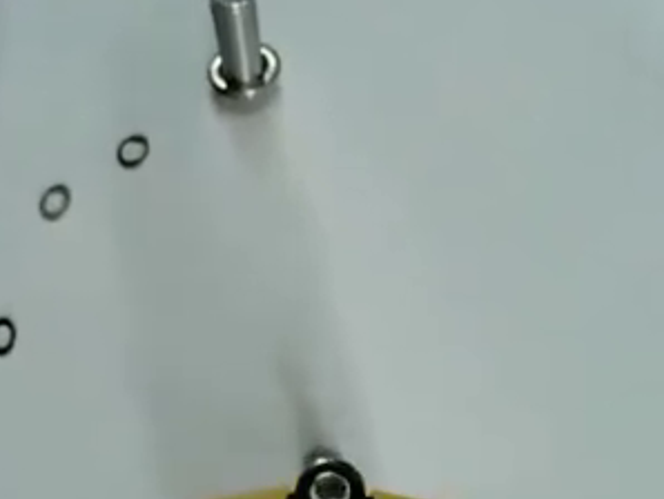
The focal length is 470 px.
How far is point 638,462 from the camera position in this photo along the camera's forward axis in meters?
0.181

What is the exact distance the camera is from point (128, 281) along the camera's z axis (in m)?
0.198

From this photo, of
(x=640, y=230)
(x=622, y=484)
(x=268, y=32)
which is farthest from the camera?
(x=268, y=32)

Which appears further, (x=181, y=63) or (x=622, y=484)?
(x=181, y=63)

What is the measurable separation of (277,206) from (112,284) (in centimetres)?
8.4

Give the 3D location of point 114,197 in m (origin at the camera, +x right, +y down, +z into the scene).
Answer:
(-0.105, -0.027, 0.212)

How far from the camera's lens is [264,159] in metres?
0.222

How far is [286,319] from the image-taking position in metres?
0.196

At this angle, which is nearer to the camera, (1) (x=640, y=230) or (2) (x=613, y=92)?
(1) (x=640, y=230)

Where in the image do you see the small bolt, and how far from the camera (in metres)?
(333, 486), 0.120 metres

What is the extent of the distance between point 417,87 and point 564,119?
3.51 inches

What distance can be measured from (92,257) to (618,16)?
39.8 cm

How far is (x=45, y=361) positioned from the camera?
0.182m

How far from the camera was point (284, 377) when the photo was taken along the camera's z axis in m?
0.188

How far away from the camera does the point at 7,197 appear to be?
8.25 inches

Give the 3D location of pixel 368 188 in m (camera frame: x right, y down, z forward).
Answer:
(0.017, -0.029, 0.220)

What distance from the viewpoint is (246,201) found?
0.214 meters

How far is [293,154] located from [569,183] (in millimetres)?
146
